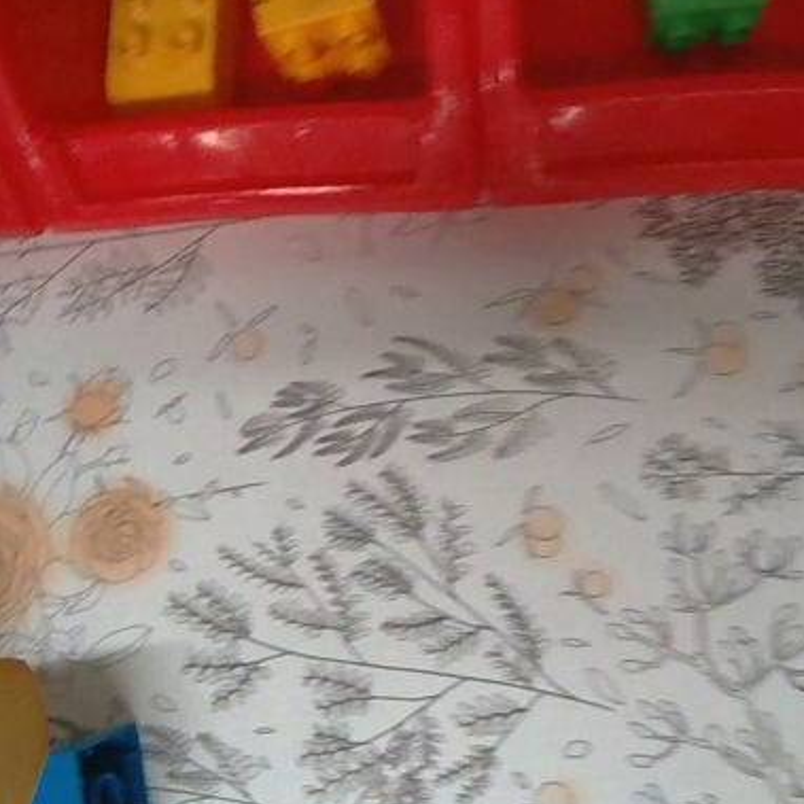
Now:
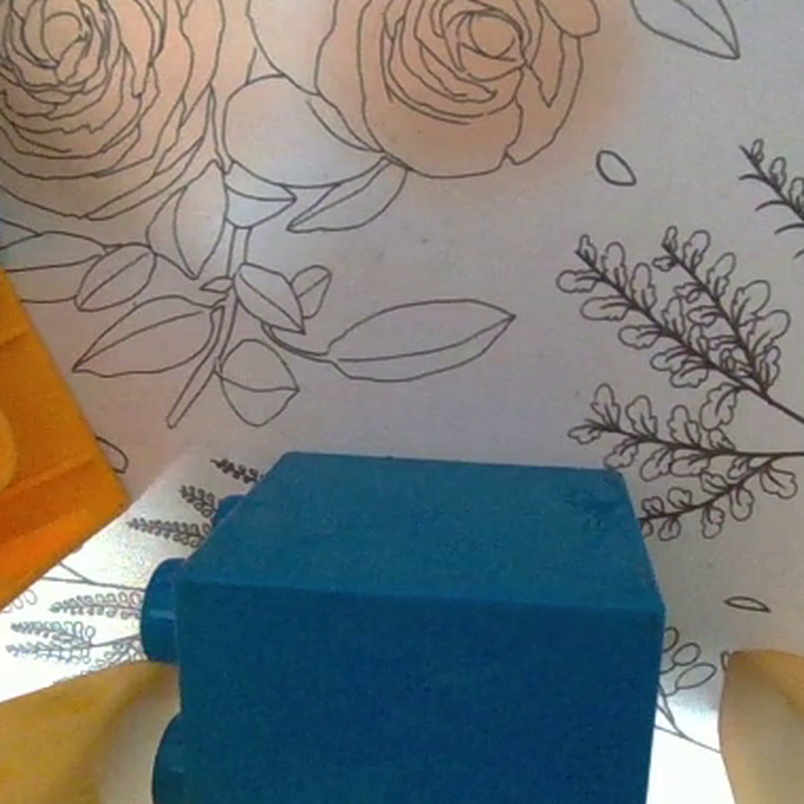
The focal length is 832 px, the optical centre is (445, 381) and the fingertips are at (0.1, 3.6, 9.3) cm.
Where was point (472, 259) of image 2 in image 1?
[132, 610]
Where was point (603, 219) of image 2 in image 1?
[176, 584]
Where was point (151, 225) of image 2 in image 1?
[15, 624]
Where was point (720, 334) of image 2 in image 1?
[227, 617]
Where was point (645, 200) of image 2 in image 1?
[190, 573]
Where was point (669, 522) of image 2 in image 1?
[224, 701]
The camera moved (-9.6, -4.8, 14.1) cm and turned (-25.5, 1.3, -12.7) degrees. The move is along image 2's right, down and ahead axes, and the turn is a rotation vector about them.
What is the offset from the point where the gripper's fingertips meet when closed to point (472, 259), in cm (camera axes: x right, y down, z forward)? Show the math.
Match in image 1: (132, 610)
Lens distortion: small
Without the rotation = (132, 610) rotated by (25.5, -1.3, 12.7) degrees = (110, 159)
Parallax in x = 110 − 472 = -362 px
Pixels from centre = 110 − 445 = -335 px
Depth = (focal length × move right − pixels from centre × move ahead) / parallax = (832 × (-9.6) − (-335) × 14.1) / (-362) = (-7987.2 − (-4723.5)) / (-362) = -3263.7 / (-362) = 9.0 cm
Right of the camera = (x − centre x) × depth / focal length = (472 − 445) × 9.0 / 832 = 0.3 cm
Down from the camera = (y − centre y) × depth / focal length = (259 − 381) × 9.0 / 832 = -1.3 cm
Offset = (right, down, depth) − fingertips = (0.3, -1.3, 9.0) − (0.1, 3.6, 9.3) = (0.2, -4.9, -0.3) cm
Would closing now pinch that exact spot? no
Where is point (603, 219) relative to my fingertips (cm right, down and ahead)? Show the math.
Match in image 1: (176, 584)
Lens distortion: small
Without the rotation = (176, 584) rotated by (25.5, -1.3, 12.7) degrees = (156, 142)
Parallax in x = 156 − 603 = -447 px
Pixels from centre = 156 − 445 = -289 px
Depth = (focal length × move right − pixels from centre × move ahead) / parallax = (832 × (-9.6) − (-289) × 14.1) / (-447) = (-7987.2 − (-4074.9)) / (-447) = -3912.3 / (-447) = 8.8 cm
Right of the camera = (x − centre x) × depth / focal length = (603 − 445) × 8.8 / 832 = 1.7 cm
Down from the camera = (y − centre y) × depth / focal length = (219 − 381) × 8.8 / 832 = -1.7 cm
Offset = (right, down, depth) − fingertips = (1.7, -1.7, 8.8) − (0.1, 3.6, 9.3) = (1.6, -5.3, -0.5) cm
Would closing now pinch that exact spot? no
